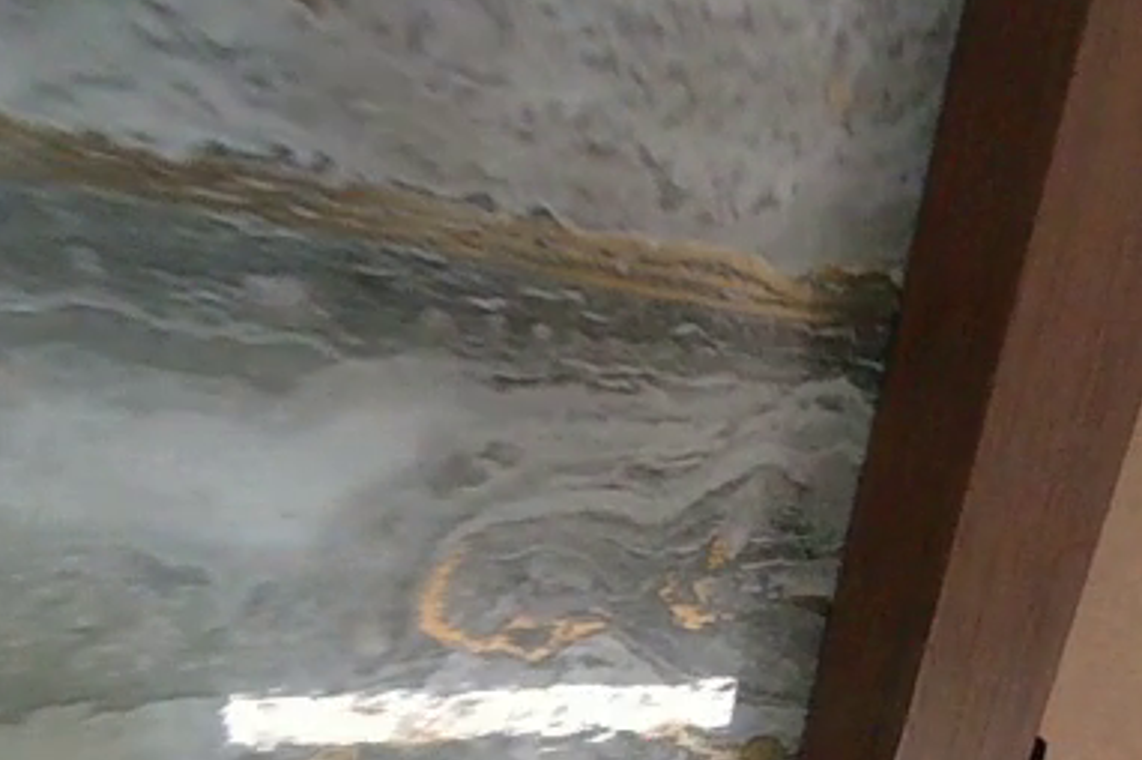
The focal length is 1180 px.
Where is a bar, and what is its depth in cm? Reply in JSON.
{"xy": [1005, 408], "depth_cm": 9.3}
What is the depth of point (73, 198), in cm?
8.2
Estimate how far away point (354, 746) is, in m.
0.11
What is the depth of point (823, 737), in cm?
11.6
